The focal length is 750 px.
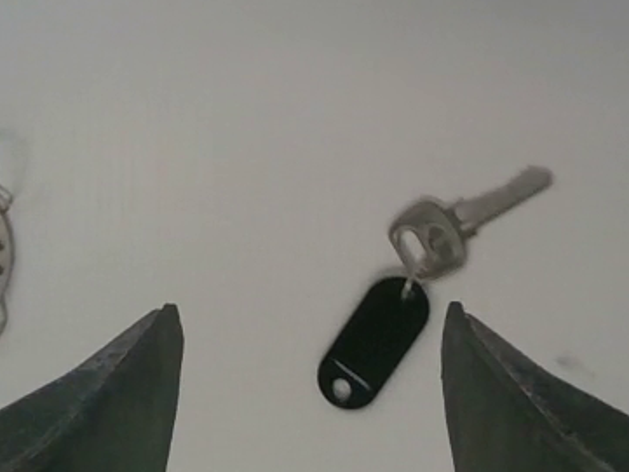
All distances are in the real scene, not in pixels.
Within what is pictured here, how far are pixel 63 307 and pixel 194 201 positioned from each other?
0.064 metres

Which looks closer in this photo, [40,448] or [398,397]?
[40,448]

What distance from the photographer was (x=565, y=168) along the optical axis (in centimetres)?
23.3

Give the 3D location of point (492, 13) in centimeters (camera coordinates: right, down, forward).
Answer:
(5.7, -7.1, 24.0)

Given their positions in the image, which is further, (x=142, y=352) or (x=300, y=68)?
(x=300, y=68)

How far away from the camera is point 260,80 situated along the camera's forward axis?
0.849 ft

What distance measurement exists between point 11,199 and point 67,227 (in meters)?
0.026

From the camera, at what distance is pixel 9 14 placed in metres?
0.284

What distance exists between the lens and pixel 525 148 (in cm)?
23.6

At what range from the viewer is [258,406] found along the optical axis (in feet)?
0.839

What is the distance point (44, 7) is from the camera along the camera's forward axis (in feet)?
0.921

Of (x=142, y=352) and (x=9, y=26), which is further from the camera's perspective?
(x=9, y=26)

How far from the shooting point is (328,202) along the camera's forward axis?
252 millimetres

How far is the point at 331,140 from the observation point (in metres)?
0.252

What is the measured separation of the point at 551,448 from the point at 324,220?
173 millimetres

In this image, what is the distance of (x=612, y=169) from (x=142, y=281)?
0.530ft

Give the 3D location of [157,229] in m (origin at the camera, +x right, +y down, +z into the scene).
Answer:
(-0.056, -0.002, 0.267)
